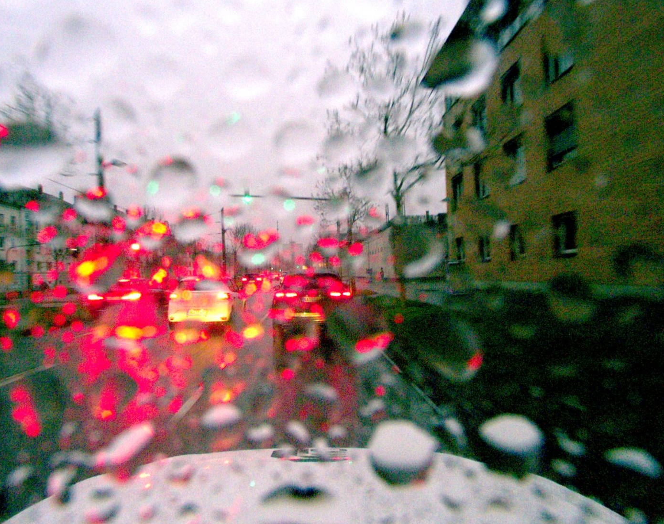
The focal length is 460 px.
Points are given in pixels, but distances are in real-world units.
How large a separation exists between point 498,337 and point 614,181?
9150mm

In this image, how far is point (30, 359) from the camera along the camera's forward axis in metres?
8.45

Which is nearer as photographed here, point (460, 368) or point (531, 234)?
point (460, 368)

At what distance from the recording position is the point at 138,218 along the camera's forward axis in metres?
57.5

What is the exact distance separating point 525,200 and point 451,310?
353 inches

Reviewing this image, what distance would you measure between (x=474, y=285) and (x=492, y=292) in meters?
4.76

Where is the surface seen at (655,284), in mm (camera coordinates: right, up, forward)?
(8760, -625, 13230)

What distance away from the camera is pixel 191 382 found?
11.4 m

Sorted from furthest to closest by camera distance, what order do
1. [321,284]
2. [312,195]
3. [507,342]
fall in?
[312,195]
[321,284]
[507,342]

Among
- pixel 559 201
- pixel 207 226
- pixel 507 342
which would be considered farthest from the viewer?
pixel 207 226

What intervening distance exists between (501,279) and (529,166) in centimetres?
569

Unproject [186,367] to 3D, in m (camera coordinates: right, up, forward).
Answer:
(-3.73, -2.68, 11.54)

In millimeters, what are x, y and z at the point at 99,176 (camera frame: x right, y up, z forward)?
(-9815, 3529, 18956)

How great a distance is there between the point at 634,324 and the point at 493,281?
1456 centimetres

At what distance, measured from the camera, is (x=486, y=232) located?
2523 cm

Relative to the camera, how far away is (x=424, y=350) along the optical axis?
26.2 feet

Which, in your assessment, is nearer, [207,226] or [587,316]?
[587,316]

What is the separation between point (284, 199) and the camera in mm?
24968

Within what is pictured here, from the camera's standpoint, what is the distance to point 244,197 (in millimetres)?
24794

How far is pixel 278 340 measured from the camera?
9.51 m

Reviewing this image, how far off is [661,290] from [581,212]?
13.8 feet

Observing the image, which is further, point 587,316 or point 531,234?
point 531,234

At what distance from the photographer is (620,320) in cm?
1045
